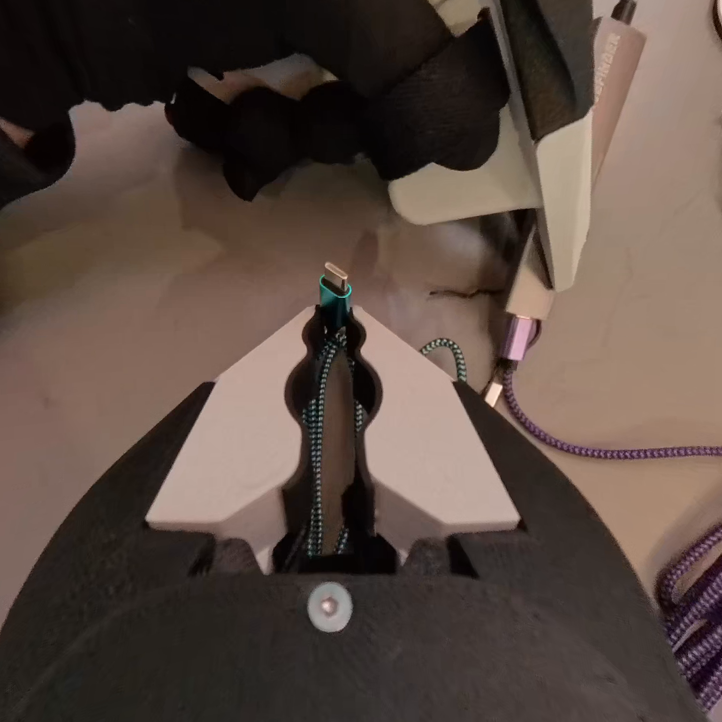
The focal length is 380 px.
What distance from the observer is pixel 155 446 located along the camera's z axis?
74 mm

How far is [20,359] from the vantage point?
15.0 centimetres

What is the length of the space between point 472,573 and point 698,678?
0.553 feet

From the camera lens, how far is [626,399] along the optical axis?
6.79 inches

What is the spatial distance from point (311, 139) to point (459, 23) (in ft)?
0.175

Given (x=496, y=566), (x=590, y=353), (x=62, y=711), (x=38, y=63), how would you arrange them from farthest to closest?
(x=590, y=353), (x=38, y=63), (x=496, y=566), (x=62, y=711)

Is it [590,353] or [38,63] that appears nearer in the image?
[38,63]

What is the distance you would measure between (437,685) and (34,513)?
17.4cm

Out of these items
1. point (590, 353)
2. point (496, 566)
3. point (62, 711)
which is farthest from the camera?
point (590, 353)

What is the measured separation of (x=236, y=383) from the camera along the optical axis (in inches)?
3.61

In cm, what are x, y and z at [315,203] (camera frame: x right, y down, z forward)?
(-2.2, -7.3, 16.9)

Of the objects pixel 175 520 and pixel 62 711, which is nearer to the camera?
pixel 62 711

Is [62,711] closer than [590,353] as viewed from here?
Yes

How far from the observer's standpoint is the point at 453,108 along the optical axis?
0.332 feet

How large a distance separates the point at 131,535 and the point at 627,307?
7.91 inches

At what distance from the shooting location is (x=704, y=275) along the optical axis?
0.595ft

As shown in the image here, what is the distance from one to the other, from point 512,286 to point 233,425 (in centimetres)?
12.7

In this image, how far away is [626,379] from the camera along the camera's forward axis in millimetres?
173

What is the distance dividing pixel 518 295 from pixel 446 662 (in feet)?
0.455

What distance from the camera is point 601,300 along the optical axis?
0.176 m

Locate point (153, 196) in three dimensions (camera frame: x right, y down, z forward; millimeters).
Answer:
(-95, -75, 162)

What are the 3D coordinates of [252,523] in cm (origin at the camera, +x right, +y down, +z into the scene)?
(-1.9, 2.8, 6.5)

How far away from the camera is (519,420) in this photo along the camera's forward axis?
16.7 centimetres
